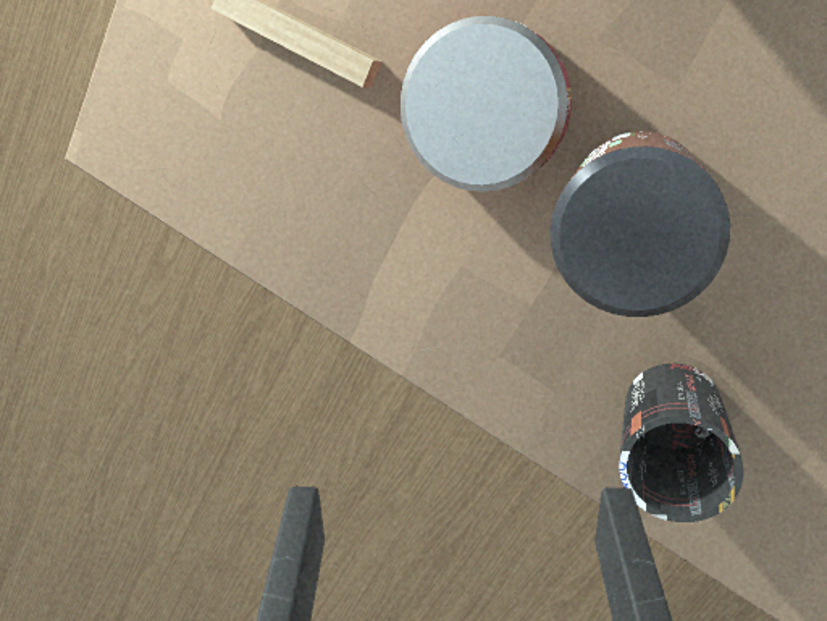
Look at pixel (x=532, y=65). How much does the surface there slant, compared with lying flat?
0°
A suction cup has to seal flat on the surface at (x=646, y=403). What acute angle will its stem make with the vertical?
89°
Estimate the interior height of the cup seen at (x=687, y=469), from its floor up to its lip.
7.0 cm
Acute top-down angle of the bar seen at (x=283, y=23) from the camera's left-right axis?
25°
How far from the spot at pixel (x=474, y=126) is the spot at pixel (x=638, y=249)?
12.7 cm
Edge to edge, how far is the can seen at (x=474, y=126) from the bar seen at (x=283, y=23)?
2.4 cm
